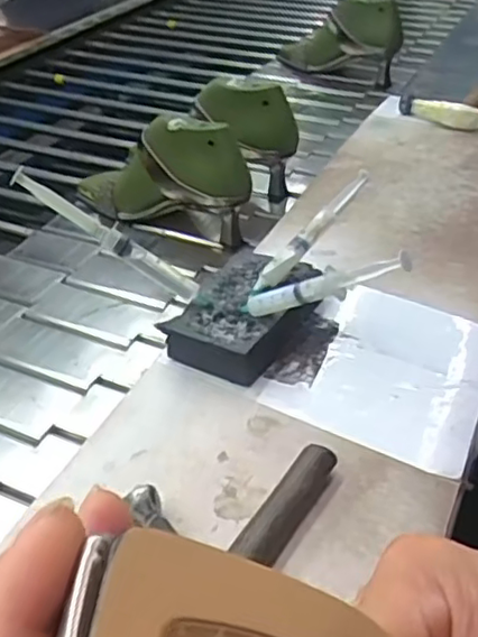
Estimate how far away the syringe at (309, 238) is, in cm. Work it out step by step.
Opposite edges: (252, 292), (367, 176)
Physical size: about 13.8 cm
Apparent size = sqrt((367 - 252)^2 + (292 - 176)^2) = 163 px
Focal length: about 690 px
Distance from the camera = focal length * physical size / apparent size = 690 * 13.8 / 163 = 58.4 cm
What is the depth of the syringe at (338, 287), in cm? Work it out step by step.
Opposite edges: (246, 310), (410, 258)
Physical size: about 12.4 cm
Apparent size = sqrt((410 - 246)^2 + (310 - 258)^2) = 172 px
Distance from the camera = focal length * physical size / apparent size = 690 * 12.4 / 172 = 49.7 cm
